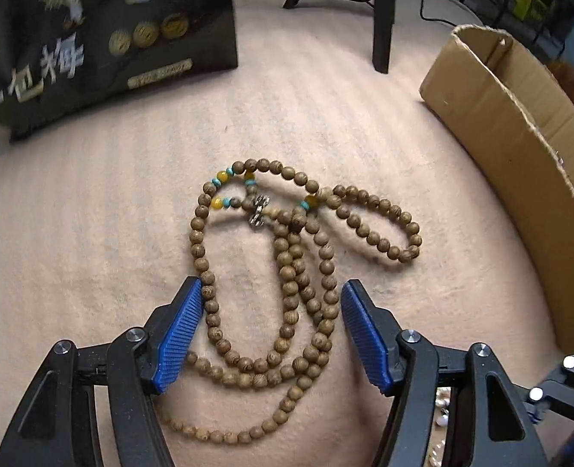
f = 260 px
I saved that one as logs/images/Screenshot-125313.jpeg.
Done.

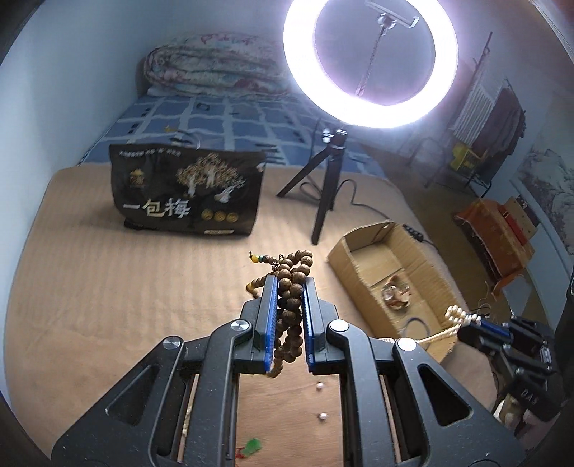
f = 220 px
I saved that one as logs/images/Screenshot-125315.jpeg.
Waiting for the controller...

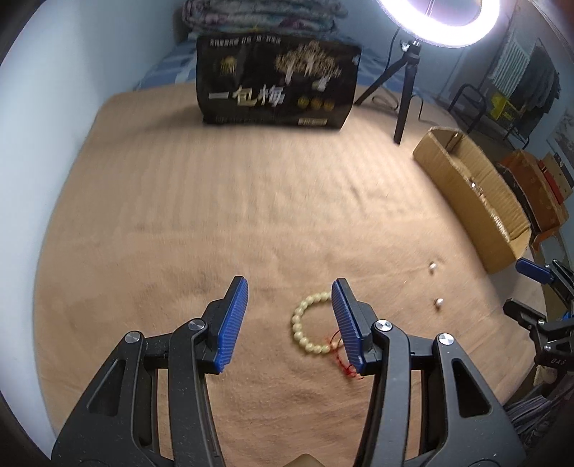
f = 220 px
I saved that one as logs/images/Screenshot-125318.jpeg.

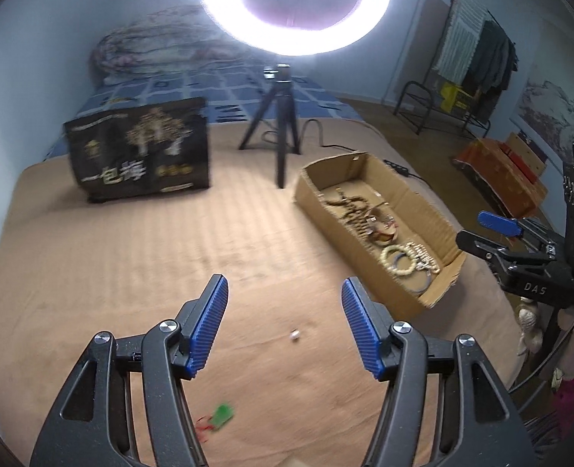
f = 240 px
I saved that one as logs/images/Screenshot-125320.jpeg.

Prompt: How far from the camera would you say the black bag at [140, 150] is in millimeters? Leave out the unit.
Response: 276

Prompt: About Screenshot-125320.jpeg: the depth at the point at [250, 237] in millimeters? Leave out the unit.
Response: 316

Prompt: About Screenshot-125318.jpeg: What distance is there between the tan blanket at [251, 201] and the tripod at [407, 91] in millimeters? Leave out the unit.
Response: 332

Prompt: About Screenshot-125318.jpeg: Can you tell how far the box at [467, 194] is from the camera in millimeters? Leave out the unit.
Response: 243

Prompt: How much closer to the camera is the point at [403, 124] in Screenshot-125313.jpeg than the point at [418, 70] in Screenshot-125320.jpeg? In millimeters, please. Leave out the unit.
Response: 1441

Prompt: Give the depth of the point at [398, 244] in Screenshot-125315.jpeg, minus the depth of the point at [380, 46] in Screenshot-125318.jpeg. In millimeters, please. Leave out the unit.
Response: -723

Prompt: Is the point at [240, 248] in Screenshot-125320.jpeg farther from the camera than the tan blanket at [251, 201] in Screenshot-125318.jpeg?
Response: yep

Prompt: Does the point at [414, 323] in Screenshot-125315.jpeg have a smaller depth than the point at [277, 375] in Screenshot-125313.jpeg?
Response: nope

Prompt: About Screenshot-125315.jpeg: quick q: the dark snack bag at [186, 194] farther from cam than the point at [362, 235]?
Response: nope

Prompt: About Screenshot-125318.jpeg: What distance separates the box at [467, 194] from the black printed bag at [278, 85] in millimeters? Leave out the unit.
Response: 316

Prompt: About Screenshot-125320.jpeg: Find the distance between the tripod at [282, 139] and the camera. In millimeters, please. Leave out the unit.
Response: 359

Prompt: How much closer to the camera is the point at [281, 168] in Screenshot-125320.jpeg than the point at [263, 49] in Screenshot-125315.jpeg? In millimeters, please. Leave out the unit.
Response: 329

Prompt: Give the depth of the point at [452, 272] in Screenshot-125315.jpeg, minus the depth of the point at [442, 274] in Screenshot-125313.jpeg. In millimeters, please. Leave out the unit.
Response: 863

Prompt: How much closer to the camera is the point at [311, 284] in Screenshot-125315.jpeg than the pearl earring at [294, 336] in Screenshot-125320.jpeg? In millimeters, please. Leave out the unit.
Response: 137

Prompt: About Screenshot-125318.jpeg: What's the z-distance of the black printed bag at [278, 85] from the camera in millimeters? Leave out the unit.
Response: 268

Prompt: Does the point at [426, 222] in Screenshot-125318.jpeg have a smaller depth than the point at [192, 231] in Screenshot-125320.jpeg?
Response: yep

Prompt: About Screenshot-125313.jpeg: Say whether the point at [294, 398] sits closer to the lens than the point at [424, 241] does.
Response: yep

